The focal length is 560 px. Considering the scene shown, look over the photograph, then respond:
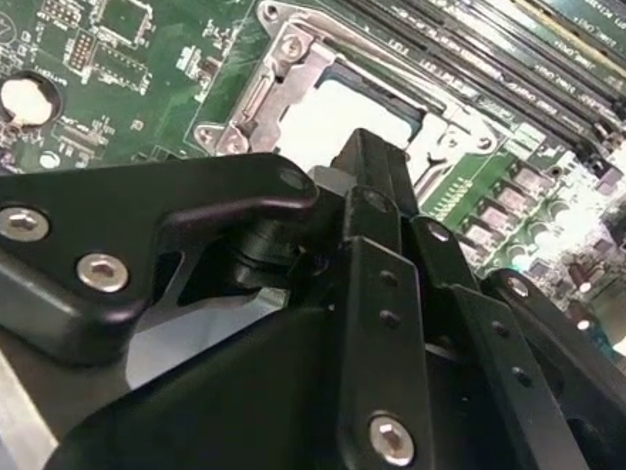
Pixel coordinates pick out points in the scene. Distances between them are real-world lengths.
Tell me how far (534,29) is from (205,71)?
4.79 inches

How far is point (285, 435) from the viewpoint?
0.224 ft

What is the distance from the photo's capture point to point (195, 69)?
0.699 ft

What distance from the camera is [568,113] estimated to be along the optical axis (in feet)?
0.67

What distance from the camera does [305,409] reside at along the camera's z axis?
0.07m

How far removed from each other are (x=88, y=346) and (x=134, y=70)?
17.0 centimetres

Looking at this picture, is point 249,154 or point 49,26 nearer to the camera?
point 249,154

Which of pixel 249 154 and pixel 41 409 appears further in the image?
pixel 249 154

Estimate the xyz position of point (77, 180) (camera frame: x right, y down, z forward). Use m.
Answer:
(-0.035, -0.008, 0.084)

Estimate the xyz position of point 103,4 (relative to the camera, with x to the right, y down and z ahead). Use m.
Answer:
(-0.077, -0.084, 0.202)

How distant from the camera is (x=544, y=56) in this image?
0.20 metres

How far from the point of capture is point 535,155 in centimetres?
22.0

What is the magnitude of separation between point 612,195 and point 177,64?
18.3cm

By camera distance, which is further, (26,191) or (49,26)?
(49,26)

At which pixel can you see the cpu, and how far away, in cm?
[332,110], 20.9 cm

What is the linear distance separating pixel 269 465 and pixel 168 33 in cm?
18.1

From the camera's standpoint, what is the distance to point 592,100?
202 millimetres

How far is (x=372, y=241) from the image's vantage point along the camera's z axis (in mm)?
108
